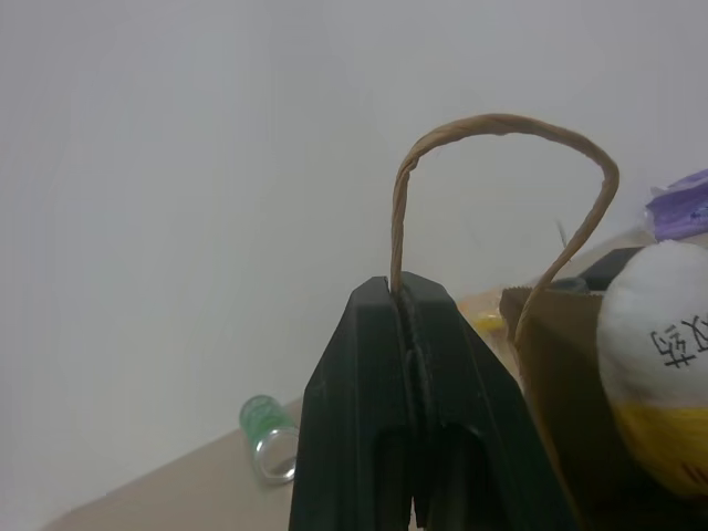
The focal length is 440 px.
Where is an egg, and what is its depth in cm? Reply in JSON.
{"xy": [653, 321], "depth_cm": 14.7}
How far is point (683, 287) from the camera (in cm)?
14.8
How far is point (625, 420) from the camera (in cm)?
16.1
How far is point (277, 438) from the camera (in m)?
0.433
